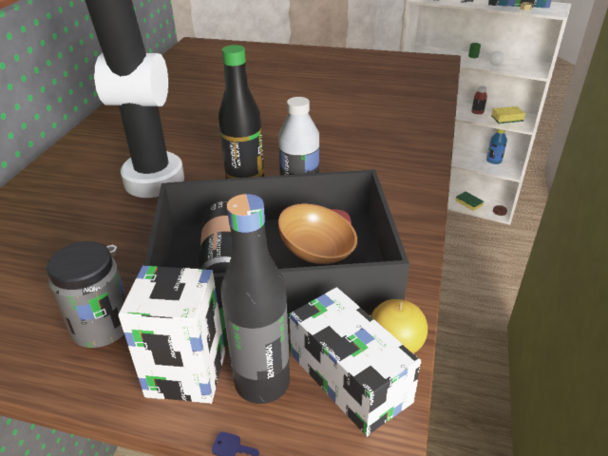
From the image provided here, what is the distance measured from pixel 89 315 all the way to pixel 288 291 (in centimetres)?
21.9

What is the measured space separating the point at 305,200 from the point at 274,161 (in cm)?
17.8

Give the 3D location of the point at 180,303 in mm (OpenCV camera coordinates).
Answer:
(-114, 70, 506)

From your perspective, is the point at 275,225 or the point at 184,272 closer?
the point at 184,272

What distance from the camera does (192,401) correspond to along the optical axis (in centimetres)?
56.9

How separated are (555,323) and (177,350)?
987 mm

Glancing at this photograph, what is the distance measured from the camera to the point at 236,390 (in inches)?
22.84

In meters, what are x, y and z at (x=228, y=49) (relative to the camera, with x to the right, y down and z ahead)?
(-0.100, -0.236, 0.728)

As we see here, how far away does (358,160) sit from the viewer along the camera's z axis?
946mm

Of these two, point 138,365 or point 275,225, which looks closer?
point 138,365

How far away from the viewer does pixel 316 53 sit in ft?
4.397

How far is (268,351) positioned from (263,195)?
1.017ft

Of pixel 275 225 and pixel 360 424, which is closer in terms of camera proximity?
pixel 360 424

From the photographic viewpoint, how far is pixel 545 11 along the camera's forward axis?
5.826 feet

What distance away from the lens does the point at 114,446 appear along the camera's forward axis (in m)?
1.459

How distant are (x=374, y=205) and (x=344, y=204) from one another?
0.053 metres

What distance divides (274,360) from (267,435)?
76mm

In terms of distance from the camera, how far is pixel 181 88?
1192 millimetres

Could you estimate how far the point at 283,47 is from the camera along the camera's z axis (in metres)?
1.375

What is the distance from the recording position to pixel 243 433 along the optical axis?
0.541 m

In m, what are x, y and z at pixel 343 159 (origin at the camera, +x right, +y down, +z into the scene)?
(0.068, -0.118, 0.949)
